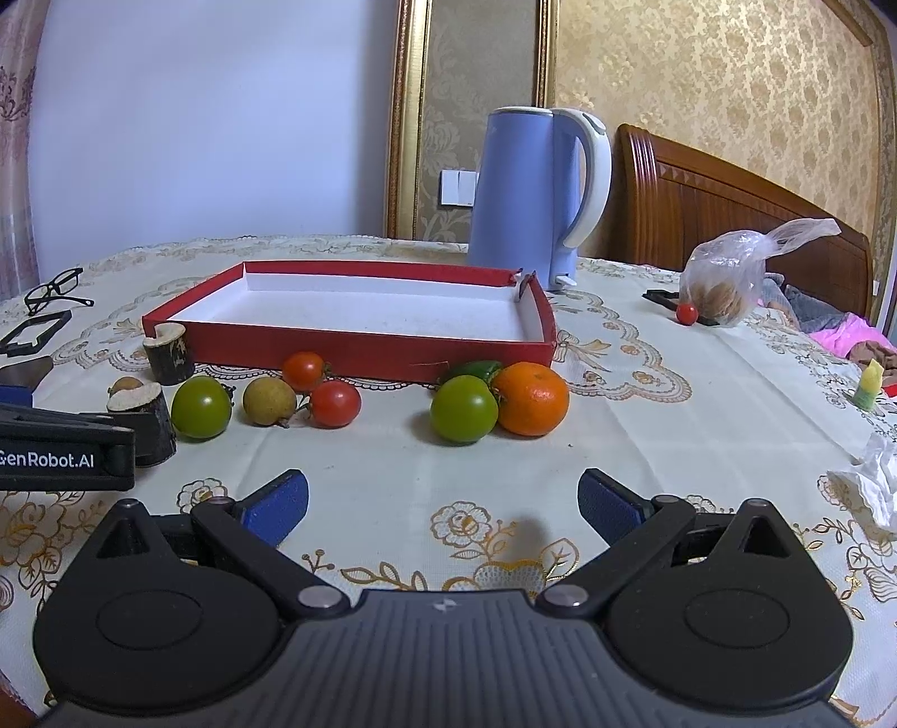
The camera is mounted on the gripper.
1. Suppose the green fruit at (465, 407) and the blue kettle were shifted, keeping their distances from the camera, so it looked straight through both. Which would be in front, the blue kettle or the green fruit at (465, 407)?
The green fruit.
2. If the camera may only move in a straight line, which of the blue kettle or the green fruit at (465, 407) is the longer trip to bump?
The blue kettle.
